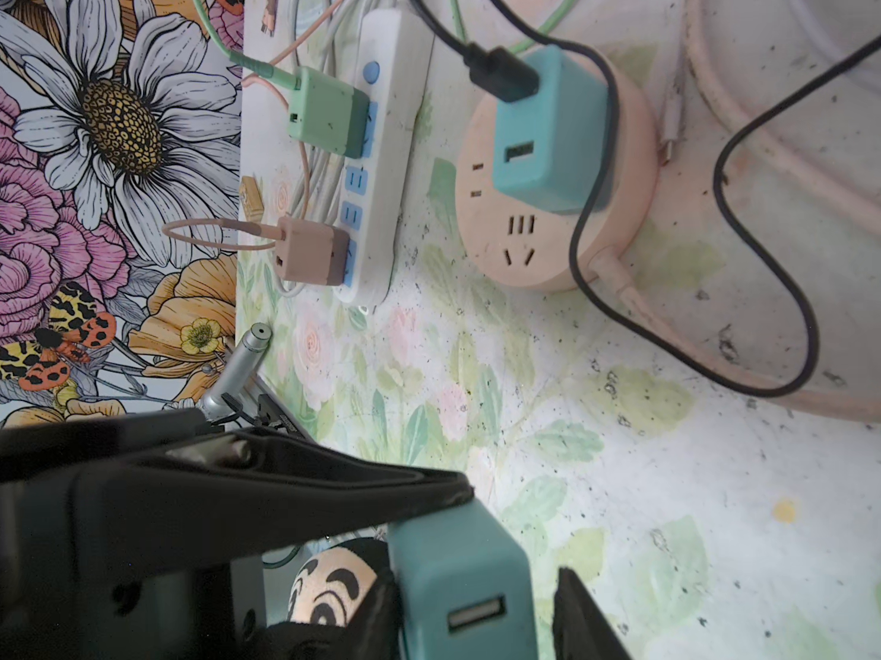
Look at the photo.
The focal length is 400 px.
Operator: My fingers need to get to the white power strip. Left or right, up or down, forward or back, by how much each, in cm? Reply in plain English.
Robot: That's 4.9 centimeters left, 14.1 centimeters up and 25.5 centimeters forward.
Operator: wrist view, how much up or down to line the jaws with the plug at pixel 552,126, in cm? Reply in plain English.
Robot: Nudge it 9.4 centimeters up.
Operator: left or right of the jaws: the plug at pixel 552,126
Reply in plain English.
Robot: Right, as far as I can tell.
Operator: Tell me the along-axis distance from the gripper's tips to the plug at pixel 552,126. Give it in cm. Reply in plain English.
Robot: That'd be 8.5 centimeters.
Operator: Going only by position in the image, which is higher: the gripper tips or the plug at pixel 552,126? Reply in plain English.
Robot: The plug at pixel 552,126 is higher in the image.
